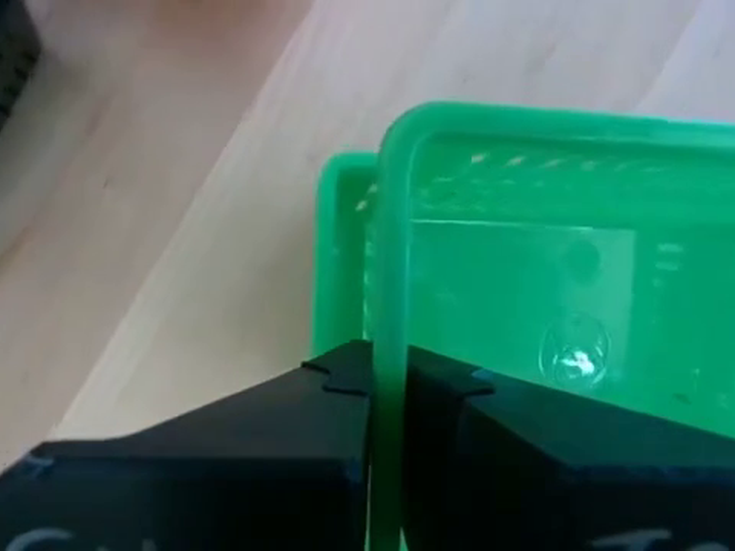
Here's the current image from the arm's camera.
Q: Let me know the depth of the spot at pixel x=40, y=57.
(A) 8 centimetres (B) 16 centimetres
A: (B)
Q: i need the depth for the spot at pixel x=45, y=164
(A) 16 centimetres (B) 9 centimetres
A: (A)
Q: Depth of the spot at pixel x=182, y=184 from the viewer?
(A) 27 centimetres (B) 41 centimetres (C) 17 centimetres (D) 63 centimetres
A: (C)
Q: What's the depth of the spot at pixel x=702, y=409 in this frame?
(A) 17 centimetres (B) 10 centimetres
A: (A)
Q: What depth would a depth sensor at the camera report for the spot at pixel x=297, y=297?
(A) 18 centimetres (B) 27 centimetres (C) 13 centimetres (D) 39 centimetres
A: (A)
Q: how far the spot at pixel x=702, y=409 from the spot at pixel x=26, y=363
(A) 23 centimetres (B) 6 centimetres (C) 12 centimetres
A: (A)
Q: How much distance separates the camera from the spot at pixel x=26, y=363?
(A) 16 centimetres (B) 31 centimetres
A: (A)
